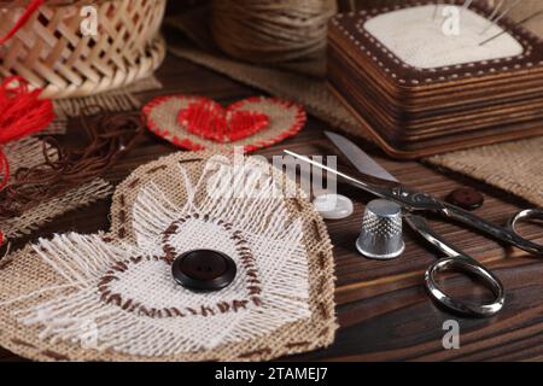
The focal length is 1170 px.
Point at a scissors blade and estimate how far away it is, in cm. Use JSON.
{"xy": [360, 157], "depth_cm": 50.9}
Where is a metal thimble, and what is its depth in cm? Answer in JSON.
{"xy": [381, 230], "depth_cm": 45.6}
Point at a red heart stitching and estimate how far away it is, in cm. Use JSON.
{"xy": [221, 121], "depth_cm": 54.6}
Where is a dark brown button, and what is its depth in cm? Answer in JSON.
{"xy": [204, 270], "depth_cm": 44.1}
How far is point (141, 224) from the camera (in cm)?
46.8
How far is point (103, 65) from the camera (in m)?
0.57
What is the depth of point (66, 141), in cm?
53.2
